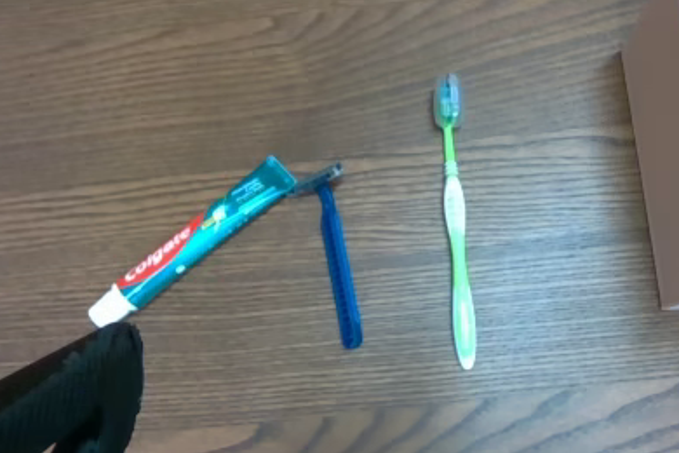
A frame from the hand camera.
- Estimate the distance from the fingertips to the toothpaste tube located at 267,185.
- About 30.1 centimeters.
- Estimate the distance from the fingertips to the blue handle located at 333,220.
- About 27.9 centimeters.
